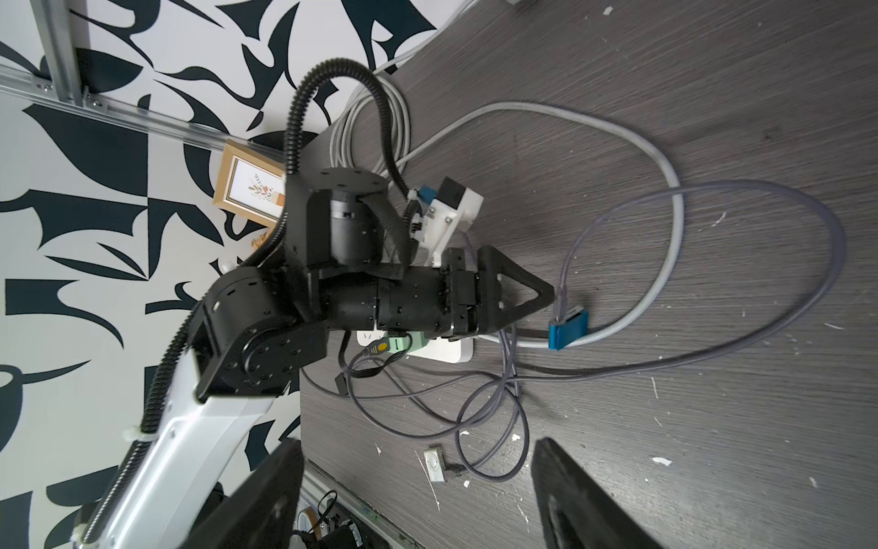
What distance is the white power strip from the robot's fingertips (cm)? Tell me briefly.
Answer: The white power strip sits 30.0 cm from the gripper's fingertips.
